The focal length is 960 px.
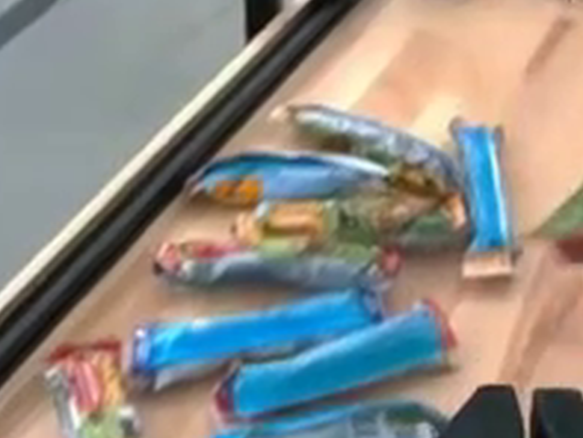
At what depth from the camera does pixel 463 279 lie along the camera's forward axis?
540 millimetres

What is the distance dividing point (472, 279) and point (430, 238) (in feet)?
0.11

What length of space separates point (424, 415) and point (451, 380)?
1.77 inches

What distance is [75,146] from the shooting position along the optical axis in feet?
6.06

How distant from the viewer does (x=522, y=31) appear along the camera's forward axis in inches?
27.56

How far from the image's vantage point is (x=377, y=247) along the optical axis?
0.54 m

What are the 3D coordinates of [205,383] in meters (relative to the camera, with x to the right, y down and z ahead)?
(-0.042, 0.084, 0.496)

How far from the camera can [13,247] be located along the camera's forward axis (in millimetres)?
1684

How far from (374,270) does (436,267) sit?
4.6 cm

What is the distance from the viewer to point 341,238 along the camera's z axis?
1.768 feet

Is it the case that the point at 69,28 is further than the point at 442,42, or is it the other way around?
the point at 69,28

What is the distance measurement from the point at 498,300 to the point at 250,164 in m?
0.17

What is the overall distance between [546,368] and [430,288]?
8.1 cm

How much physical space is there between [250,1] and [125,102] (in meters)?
1.24

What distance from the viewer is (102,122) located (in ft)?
6.20

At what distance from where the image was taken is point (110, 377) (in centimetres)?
48.0

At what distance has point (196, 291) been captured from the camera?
53.6cm

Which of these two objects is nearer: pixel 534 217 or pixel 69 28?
pixel 534 217

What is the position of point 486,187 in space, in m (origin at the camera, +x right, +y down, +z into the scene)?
(0.117, -0.018, 0.562)

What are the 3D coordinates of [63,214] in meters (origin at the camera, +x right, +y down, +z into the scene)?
(-0.382, -0.005, 1.727)
